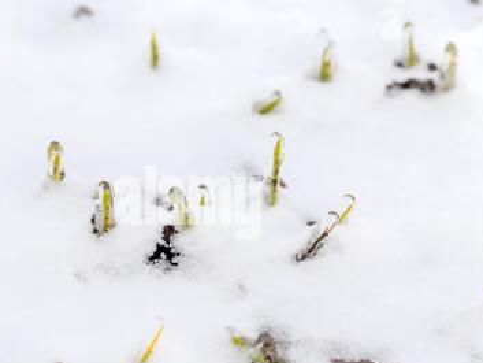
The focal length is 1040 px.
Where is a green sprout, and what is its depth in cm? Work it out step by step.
Pixel: (275, 169)
Endpoints: (272, 206), (279, 133)
Span in pixels = √((279 - 272)² + (206 - 133)²) = 73 px
Physical span ≈ 3.2 cm
Depth = focal length · physical span / span in pixels = 1040 · 3.2 / 73 = 45.6 cm
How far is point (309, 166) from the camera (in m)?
0.49
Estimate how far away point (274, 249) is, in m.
0.46
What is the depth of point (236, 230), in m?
0.46
